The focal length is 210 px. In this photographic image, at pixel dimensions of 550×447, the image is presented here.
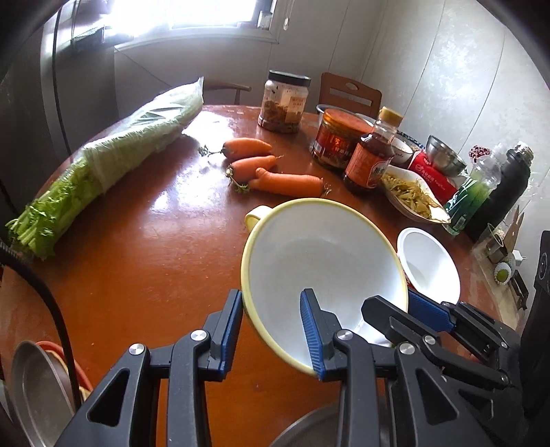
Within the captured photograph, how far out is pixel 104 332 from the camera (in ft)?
0.439

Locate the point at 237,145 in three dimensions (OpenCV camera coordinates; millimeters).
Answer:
(-57, -149, 306)

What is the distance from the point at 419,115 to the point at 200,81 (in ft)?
3.445

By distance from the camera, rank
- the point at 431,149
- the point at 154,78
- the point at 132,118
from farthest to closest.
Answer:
the point at 154,78 > the point at 431,149 > the point at 132,118

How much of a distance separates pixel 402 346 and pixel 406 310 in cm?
6.6

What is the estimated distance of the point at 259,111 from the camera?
0.519 m

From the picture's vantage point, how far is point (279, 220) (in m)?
0.134

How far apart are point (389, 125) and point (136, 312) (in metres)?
0.386

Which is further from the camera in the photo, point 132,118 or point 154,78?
point 154,78

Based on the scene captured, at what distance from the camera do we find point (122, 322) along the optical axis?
14.6 cm

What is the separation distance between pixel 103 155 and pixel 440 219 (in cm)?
54.8

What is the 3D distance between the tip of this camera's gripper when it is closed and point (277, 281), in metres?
0.009

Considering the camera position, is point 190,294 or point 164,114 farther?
point 164,114

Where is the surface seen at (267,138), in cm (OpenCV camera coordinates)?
(-1.0, -21.4, 40.6)

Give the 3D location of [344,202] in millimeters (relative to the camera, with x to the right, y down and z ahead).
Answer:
(111, -58, 311)

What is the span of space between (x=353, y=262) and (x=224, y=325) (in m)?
0.109

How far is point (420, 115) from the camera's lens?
743 millimetres

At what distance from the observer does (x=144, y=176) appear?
26.8 centimetres

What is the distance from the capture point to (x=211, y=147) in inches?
13.54

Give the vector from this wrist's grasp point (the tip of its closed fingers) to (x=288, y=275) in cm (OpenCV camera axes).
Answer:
(1.1, -1.1, 0.8)

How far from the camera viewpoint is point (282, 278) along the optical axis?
5.33 inches

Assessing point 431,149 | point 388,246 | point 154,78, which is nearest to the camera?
point 388,246

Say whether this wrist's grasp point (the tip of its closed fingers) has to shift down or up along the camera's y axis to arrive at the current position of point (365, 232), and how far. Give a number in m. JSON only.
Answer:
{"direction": "up", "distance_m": 0.040}

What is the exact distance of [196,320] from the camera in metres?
0.166

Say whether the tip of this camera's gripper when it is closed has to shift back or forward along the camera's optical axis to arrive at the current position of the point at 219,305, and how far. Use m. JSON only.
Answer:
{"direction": "forward", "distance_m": 0.050}

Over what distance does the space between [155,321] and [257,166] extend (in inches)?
8.92

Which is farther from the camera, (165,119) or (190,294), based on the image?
(165,119)
